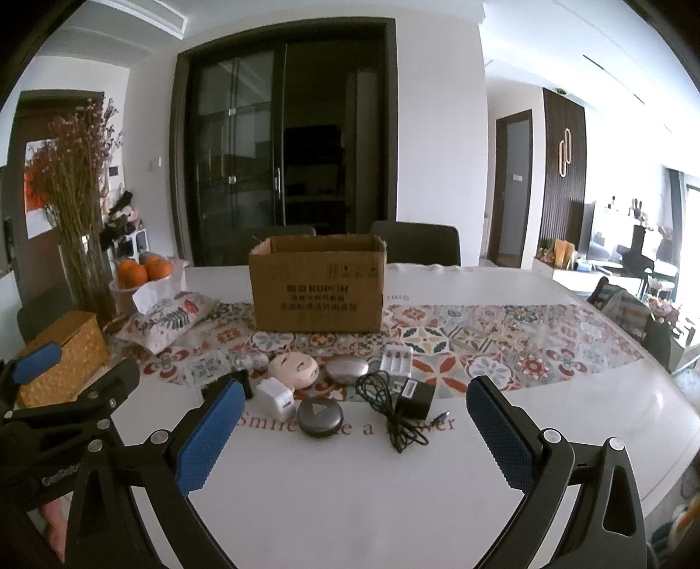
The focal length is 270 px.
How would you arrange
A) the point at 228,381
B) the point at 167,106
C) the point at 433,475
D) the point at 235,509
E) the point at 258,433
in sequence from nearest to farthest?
the point at 228,381, the point at 235,509, the point at 433,475, the point at 258,433, the point at 167,106

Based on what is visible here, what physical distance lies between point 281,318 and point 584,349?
61.5 centimetres

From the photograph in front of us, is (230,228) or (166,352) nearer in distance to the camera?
(166,352)

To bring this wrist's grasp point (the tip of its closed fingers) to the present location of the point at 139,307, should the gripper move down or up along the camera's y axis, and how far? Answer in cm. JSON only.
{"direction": "up", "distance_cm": 2.5}

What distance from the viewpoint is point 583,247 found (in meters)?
2.26

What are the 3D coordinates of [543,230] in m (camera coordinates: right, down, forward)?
(1.999, -0.755, 2.267)

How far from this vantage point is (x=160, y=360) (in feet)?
1.26

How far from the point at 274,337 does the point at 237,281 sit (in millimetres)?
341

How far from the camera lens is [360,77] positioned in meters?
1.37

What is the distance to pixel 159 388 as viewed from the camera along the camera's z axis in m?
0.32

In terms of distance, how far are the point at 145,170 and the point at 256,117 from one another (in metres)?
0.93

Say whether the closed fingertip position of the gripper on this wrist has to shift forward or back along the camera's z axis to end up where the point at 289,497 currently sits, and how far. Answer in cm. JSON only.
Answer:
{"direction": "forward", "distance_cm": 8.0}

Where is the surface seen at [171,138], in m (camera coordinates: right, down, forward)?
(-1.283, -1.140, 1.306)

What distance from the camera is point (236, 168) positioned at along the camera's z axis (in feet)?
5.07

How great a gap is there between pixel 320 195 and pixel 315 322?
4.897 feet

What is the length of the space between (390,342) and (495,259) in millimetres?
3757

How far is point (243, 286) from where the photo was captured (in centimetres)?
68.8

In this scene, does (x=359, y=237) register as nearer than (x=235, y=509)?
No

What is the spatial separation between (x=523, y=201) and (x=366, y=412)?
3.59 meters

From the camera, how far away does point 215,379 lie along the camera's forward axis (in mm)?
359

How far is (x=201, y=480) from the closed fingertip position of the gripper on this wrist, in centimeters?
8.6

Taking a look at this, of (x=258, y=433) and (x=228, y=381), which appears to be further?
(x=258, y=433)

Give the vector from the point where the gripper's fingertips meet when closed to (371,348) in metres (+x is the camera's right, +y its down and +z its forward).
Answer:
(0.028, 0.041, 0.317)

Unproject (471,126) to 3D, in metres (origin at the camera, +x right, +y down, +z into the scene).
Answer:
(0.731, -1.091, 1.310)

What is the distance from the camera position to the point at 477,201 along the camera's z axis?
4.994 feet

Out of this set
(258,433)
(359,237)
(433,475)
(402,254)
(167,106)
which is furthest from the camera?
(167,106)

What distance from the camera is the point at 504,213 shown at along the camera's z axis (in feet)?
10.80
